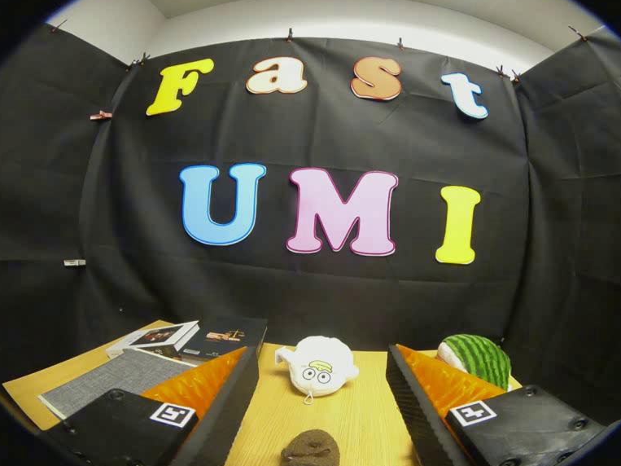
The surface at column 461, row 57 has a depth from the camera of 83.7 centimetres.
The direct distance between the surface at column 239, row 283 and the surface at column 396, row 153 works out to 77.3 centimetres.
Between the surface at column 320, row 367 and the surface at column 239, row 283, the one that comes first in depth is the surface at column 320, row 367.
